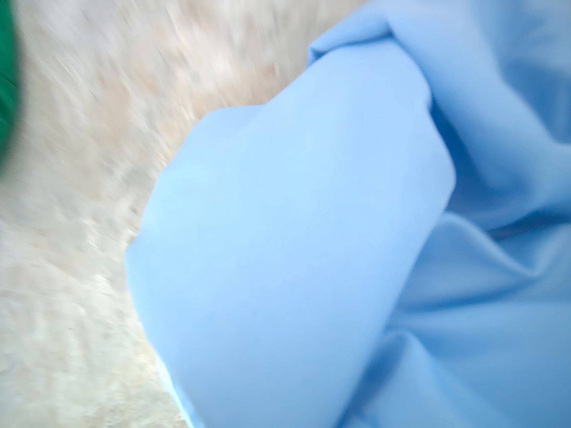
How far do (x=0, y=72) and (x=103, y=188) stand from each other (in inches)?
4.66

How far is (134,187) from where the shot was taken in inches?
7.76

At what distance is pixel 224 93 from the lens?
0.178 m

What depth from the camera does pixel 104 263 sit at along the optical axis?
211 mm

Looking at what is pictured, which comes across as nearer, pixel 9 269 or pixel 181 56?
pixel 181 56

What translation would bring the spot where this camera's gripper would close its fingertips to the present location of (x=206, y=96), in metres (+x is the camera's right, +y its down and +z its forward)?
(-0.053, -0.134, 0.085)

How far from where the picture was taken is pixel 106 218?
0.670ft

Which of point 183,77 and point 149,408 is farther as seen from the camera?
point 149,408

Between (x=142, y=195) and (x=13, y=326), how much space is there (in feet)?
0.718

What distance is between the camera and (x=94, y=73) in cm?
18.6

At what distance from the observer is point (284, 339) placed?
9.0 cm

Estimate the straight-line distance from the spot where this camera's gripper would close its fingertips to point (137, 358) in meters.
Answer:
0.203

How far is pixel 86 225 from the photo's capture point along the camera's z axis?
0.681 ft

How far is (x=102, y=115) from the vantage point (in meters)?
0.191

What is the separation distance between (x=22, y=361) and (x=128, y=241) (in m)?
0.202

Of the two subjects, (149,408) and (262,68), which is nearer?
(262,68)

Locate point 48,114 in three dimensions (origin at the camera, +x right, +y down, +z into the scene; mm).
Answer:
(-211, -83, 196)

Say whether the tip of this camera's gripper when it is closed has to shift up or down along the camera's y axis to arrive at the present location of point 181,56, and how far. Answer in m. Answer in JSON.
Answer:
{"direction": "up", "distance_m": 0.163}

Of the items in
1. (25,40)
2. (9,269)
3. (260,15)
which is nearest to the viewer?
(260,15)

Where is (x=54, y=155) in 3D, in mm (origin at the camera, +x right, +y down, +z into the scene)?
(-210, -50, 201)

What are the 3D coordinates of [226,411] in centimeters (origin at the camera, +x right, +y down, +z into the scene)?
(-2.0, 6.3, 8.0)

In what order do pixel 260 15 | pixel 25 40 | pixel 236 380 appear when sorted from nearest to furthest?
1. pixel 236 380
2. pixel 260 15
3. pixel 25 40

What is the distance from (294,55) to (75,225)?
235 millimetres

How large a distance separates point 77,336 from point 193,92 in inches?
9.92

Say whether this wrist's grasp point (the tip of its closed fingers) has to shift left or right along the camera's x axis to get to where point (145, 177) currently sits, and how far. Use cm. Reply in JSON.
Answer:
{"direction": "left", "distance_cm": 11.0}

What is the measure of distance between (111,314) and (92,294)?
0.99 inches

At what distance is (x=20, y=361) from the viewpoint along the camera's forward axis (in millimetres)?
242
